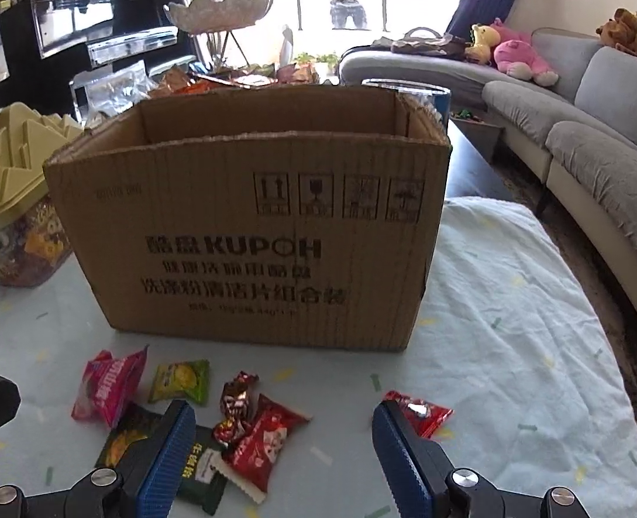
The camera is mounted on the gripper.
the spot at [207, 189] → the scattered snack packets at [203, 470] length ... 5.9 inches
